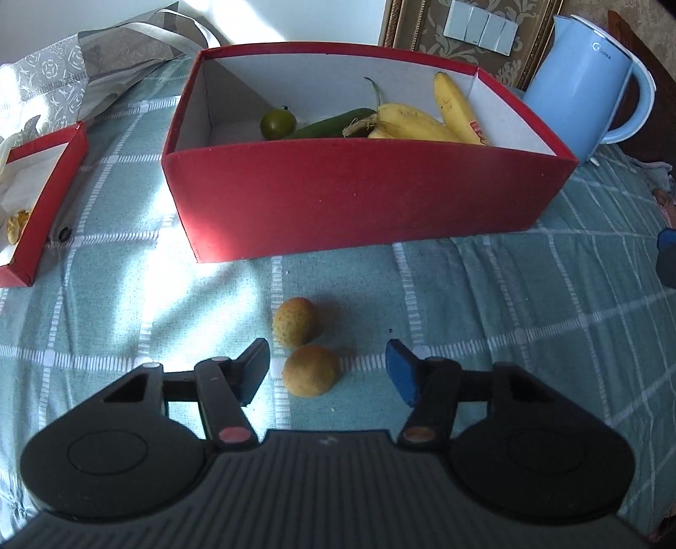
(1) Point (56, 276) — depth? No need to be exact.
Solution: about 0.19 m
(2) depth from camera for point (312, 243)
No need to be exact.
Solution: about 0.22 m
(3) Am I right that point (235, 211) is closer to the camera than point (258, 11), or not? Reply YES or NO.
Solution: YES
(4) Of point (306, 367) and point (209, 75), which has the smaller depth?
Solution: point (306, 367)
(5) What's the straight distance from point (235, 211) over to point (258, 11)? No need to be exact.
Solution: about 0.60 m
